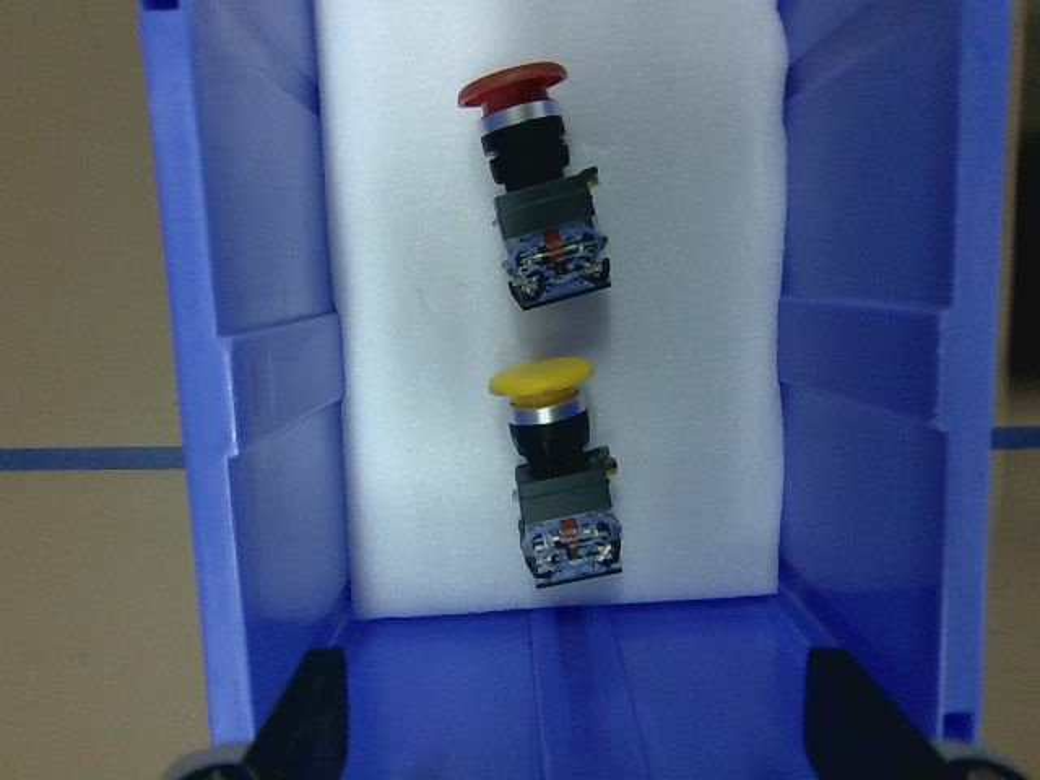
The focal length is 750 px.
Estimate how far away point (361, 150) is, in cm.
28.3
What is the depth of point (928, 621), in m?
0.201
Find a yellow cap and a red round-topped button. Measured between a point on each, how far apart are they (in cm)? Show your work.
Yellow cap: at (543, 382), depth ≈ 26.1 cm
Red round-topped button: at (517, 85), depth ≈ 24.8 cm
Gap across the image ≈ 9.8 cm
Depth gap = 26.1 - 24.8 = 1.3 cm
Straight-line distance = √(gap across the image² + depth gap²) = √(9.8² + 1.3²) = 9.9 cm
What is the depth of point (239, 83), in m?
0.208
